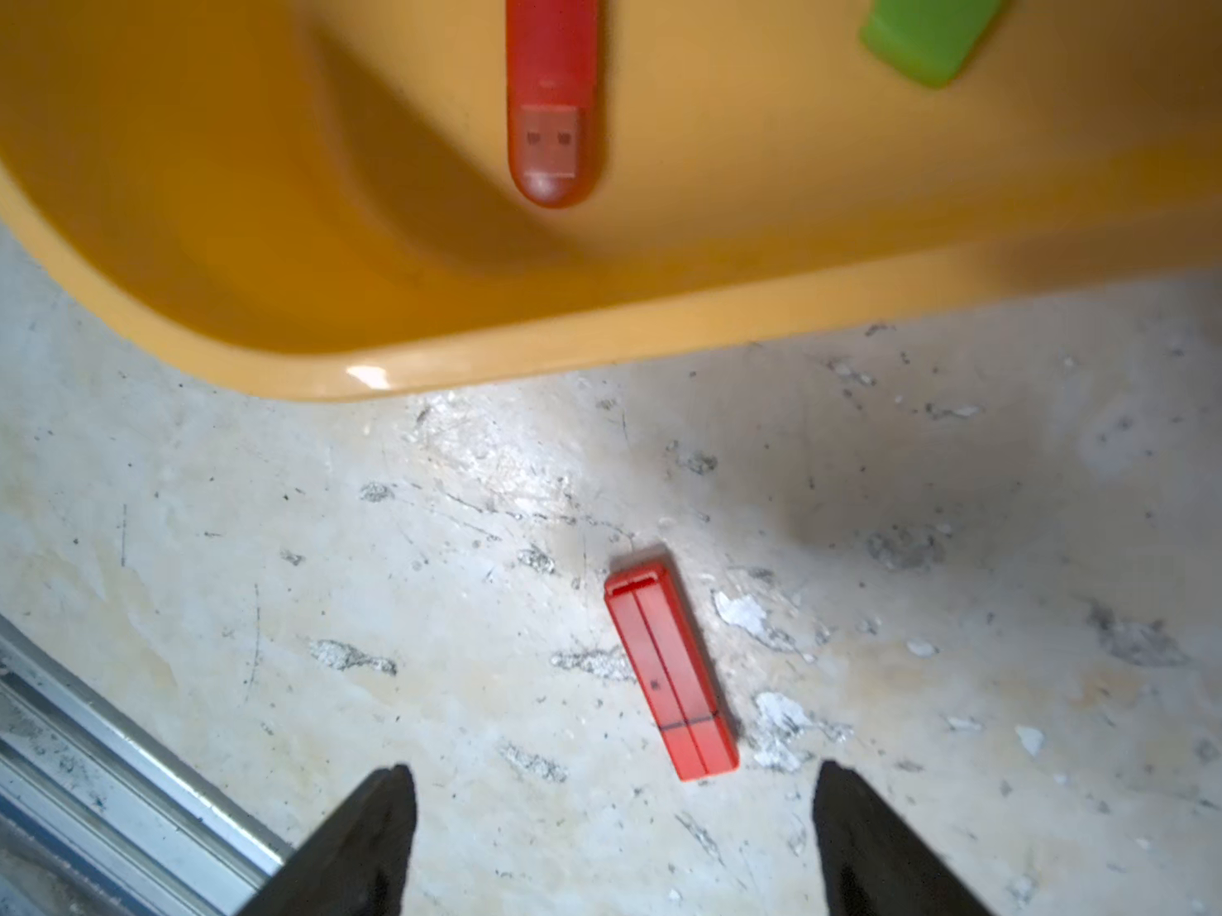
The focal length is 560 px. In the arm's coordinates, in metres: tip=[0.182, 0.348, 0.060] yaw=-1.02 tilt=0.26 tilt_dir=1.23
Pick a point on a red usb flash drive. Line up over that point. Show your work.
Red usb flash drive: pixel (640, 590)
Where the gripper would land: (640, 660)
Error right in the image ≈ 0.000 m
Error up in the image ≈ 0.017 m
Image right, in the arm's axes = (cos(yaw), sin(yaw)) = (cos(-1.02), sin(-1.02)) = (0.523, -0.852)
Image up, in the arm's axes = (-sin(yaw), cos(yaw)) = (0.852, 0.523)
Move = error right × image right + error up × image up = 0.000 × (0.523, -0.852) + 0.017 × (0.852, 0.523) = (0.014, 0.009) m
Target = tip + move = (0.182, 0.348) + (0.014, 0.009) = (0.196, 0.357) m
Length of the move = √(0.014² + 0.009²) = 0.017 m
Lined up to begin with (within 0.02 m)? 0.017 < 0.02, so yes
